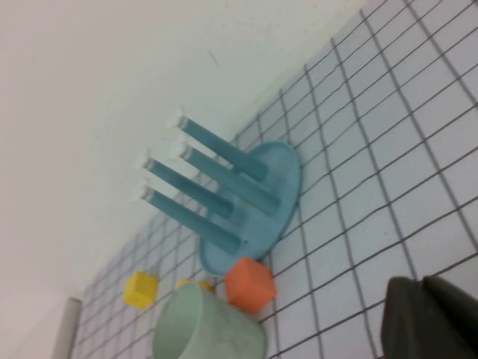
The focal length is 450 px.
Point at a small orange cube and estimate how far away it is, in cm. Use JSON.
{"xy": [250, 284], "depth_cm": 40.6}
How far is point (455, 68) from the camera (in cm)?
38.8
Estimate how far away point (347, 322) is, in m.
0.348
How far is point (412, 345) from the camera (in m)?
0.083
